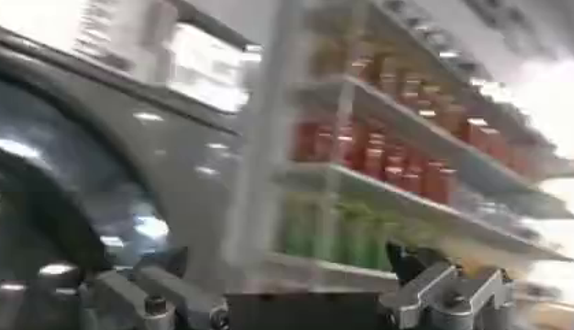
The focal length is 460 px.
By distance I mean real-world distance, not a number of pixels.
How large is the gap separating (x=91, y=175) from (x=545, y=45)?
4531 mm

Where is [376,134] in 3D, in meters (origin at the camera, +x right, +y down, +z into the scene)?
(0.339, -0.117, 1.756)

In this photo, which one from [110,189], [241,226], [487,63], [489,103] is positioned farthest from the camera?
[487,63]

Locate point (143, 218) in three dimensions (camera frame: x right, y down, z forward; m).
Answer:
(-0.164, 0.060, 0.511)

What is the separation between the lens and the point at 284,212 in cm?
169.9

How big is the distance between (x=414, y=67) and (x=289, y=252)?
1.046 metres

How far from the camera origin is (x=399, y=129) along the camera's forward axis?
1922 mm

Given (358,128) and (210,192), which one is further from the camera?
(358,128)

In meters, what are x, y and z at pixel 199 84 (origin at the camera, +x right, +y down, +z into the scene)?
(-0.106, -0.098, 0.541)

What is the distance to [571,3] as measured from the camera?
4374 millimetres

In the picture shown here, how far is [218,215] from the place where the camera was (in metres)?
0.568

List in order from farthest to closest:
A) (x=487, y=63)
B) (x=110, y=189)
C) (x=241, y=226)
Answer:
1. (x=487, y=63)
2. (x=241, y=226)
3. (x=110, y=189)

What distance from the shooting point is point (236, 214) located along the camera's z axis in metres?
1.639

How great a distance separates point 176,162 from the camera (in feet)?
1.735

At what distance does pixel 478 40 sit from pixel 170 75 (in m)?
3.132

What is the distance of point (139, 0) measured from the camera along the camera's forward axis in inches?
19.55

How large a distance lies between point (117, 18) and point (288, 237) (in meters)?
1.251

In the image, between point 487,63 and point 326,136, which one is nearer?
point 326,136

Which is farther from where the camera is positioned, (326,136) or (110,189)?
(326,136)

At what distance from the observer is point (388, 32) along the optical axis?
179.5 cm

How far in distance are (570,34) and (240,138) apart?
5.096 meters

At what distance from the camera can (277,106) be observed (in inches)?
68.70

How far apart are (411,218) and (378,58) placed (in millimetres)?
776
